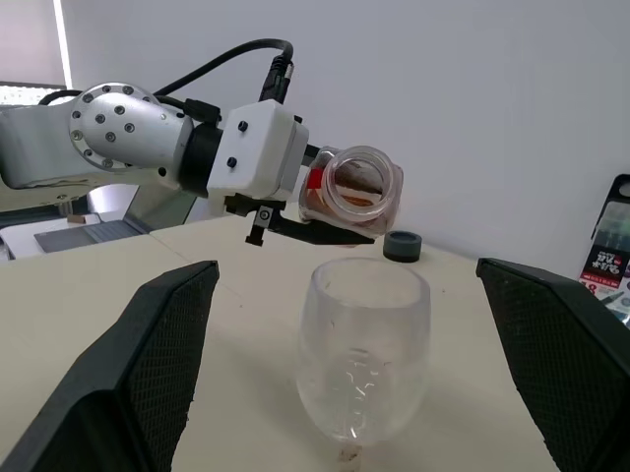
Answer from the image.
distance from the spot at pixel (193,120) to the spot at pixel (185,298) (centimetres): 19.9
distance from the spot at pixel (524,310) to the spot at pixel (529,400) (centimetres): 1.8
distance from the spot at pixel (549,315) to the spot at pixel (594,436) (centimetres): 2.1
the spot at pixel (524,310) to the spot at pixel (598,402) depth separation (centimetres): 2.1
